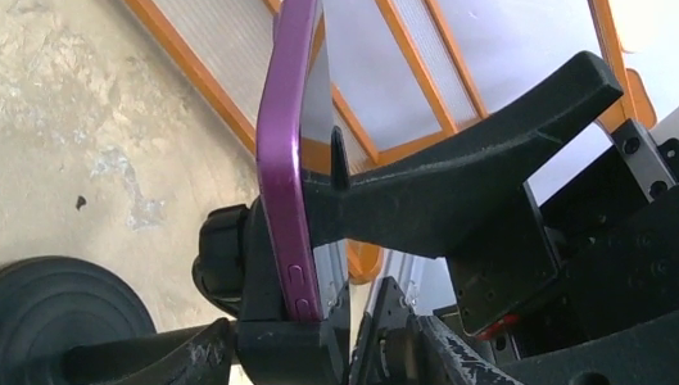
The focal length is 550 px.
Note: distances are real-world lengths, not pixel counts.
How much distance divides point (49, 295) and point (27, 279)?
13 mm

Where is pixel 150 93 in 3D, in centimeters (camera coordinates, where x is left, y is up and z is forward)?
(13.1, 6.8, 39.4)

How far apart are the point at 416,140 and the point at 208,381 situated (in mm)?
595

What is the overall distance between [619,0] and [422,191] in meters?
0.324

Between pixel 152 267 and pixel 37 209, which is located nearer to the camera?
pixel 37 209

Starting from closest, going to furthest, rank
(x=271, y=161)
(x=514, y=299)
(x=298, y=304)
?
1. (x=271, y=161)
2. (x=298, y=304)
3. (x=514, y=299)

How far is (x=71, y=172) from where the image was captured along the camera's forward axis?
31.6 cm

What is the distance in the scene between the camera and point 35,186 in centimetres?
29.5

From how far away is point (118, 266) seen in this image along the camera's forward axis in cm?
32.4

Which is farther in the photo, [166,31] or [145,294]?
[166,31]

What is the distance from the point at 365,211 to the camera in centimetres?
20.3

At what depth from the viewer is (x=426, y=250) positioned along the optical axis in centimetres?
22.6

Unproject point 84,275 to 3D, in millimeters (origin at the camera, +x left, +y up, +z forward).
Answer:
(136, -44, 295)

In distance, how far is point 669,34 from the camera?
606mm

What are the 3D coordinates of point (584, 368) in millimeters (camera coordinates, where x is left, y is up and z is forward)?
(-63, -45, 136)

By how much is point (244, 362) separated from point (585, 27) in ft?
2.035

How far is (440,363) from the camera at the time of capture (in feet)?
0.351

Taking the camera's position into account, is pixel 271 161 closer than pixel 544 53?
Yes

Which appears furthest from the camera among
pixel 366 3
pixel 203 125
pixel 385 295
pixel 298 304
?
pixel 366 3

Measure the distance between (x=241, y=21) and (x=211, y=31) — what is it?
55mm

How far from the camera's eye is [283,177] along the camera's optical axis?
108mm

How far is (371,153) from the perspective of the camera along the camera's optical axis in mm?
668
